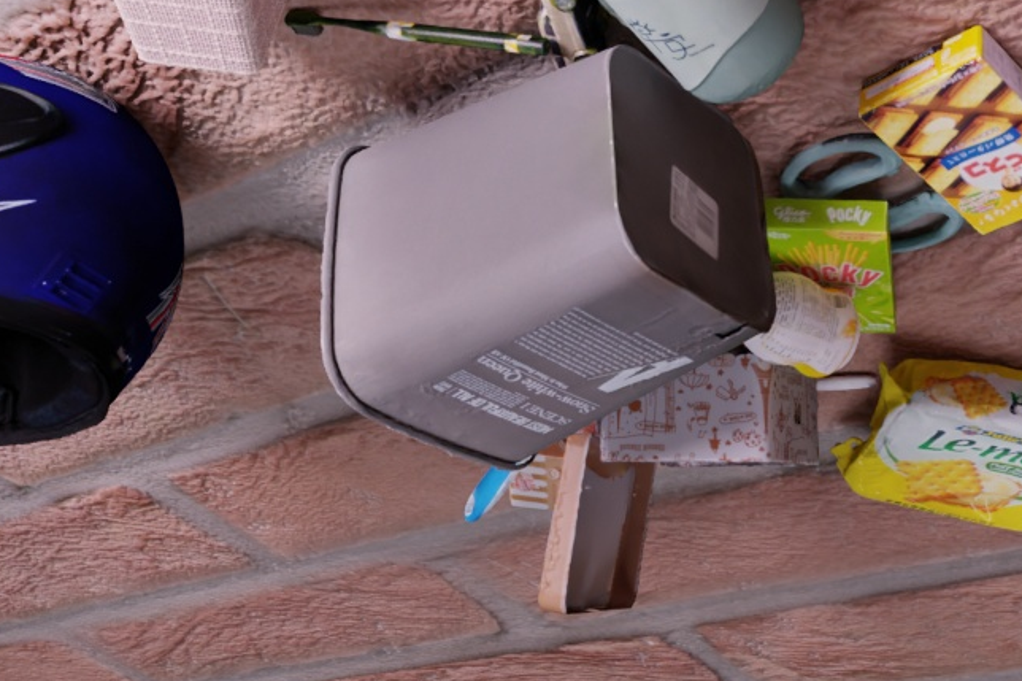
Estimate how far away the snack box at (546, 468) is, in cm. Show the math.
Edges: (510, 504), (600, 441)
Actual size parallel to the image plane: about 9.3 cm
Size in the image = sqrt((600 - 510)^2 + (504 - 441)^2) = 110 px
Focal length: about 1460 px
Depth = focal length * actual size / size in the image = 1460 * 9.3 / 110 = 123.4 cm
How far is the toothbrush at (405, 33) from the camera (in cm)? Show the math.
Edges: (285, 19), (557, 44)
Actual size parallel to the image plane: about 16.8 cm
Size in the image = sqrt((557 - 285)^2 + (44 - 19)^2) = 273 px
Depth = focal length * actual size / size in the image = 1460 * 16.8 / 273 = 89.8 cm
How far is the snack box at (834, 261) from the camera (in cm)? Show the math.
Edges: (863, 200), (863, 333)
Actual size parallel to the image plane: about 9.2 cm
Size in the image = 333 - 200 = 133 px
Depth = focal length * actual size / size in the image = 1460 * 9.2 / 133 = 101.0 cm
